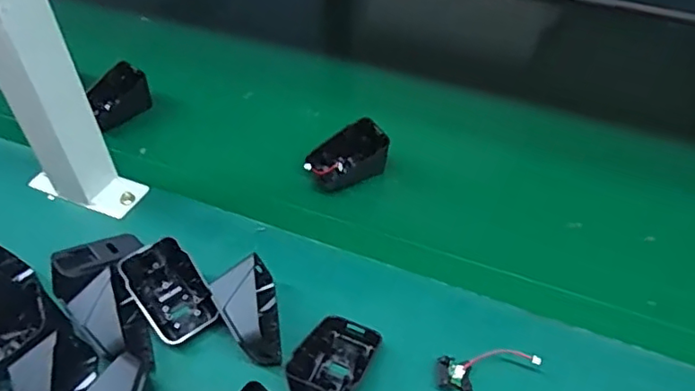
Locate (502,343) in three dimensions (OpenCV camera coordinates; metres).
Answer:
(0.109, 0.104, 0.406)

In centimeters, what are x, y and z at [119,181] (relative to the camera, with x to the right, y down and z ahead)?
(-20.6, -1.3, 52.5)

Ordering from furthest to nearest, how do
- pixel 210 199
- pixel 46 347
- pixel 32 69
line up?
pixel 210 199, pixel 32 69, pixel 46 347

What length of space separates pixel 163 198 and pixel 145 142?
4.11 inches

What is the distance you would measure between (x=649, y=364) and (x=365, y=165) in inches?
10.53

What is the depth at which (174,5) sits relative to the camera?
1057 millimetres

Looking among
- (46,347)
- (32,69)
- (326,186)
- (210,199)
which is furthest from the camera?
(210,199)

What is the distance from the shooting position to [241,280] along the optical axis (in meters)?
0.405

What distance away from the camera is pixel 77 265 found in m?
0.431

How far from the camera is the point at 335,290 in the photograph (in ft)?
1.466

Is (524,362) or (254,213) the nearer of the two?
(524,362)

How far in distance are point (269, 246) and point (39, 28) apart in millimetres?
232

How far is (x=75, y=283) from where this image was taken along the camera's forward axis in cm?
41.7

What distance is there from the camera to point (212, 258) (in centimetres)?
49.0

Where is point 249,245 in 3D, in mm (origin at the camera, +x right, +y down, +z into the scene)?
(-82, 42, 487)

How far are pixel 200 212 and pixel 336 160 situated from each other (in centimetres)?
13.0

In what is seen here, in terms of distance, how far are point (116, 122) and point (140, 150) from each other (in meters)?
0.055

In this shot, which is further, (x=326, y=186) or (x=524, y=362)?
(x=326, y=186)

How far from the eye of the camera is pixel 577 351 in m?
0.394

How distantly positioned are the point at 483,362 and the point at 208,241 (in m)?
0.248

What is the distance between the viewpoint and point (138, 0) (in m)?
1.061

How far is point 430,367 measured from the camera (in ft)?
1.299

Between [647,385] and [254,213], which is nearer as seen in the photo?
[647,385]
